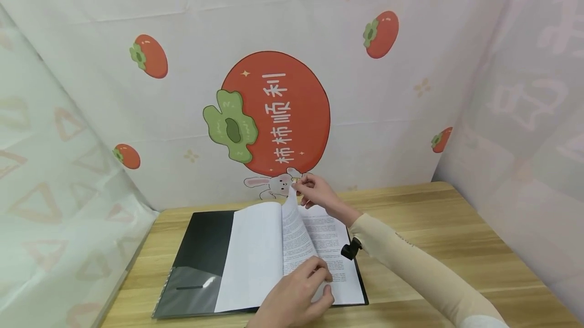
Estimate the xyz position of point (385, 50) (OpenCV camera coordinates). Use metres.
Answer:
(0.208, -0.285, 0.479)

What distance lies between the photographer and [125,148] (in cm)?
60.3

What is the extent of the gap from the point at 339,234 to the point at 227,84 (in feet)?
1.748

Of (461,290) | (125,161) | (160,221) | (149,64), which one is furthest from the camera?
(160,221)

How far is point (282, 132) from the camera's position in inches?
23.54

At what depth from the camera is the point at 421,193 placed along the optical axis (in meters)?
0.694

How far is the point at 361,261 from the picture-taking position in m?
0.542

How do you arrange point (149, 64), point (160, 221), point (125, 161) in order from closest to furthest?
point (149, 64), point (125, 161), point (160, 221)

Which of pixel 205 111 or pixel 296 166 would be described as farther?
pixel 296 166

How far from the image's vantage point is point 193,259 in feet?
2.693

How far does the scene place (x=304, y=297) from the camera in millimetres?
356

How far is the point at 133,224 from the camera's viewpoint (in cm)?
62.7

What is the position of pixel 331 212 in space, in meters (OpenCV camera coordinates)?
(0.084, 0.117, 0.464)

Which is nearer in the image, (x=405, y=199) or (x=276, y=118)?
(x=276, y=118)

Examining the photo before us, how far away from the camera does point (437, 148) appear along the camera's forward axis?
64.0cm

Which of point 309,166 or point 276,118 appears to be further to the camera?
point 309,166

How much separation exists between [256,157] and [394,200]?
1.525 feet

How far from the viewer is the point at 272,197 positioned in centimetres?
74.2

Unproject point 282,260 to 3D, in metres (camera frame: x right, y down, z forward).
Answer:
(-0.027, 0.280, 0.556)

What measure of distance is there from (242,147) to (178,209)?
0.364m

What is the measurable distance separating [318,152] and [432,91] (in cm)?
34.0

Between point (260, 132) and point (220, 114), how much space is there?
11.7 centimetres

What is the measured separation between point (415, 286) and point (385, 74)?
0.497 meters
